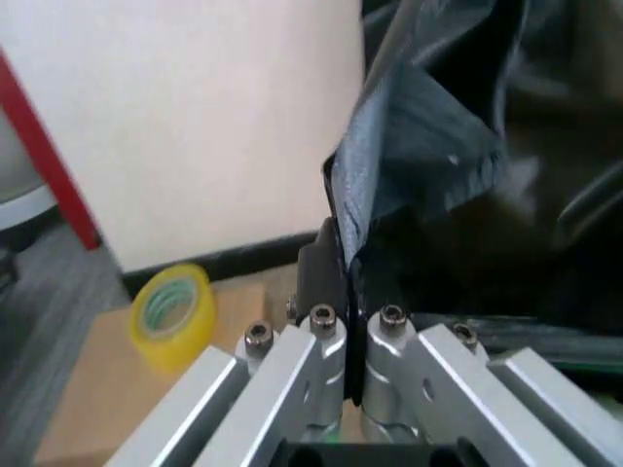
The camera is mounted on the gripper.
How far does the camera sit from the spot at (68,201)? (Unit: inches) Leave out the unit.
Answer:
25.8
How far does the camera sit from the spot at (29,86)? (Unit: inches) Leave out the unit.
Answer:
16.8
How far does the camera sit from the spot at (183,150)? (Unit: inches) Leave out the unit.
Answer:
19.2
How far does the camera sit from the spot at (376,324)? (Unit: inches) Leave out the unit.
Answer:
3.6
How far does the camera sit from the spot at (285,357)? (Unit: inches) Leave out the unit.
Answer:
2.9
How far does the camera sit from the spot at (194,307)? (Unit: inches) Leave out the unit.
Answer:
17.8
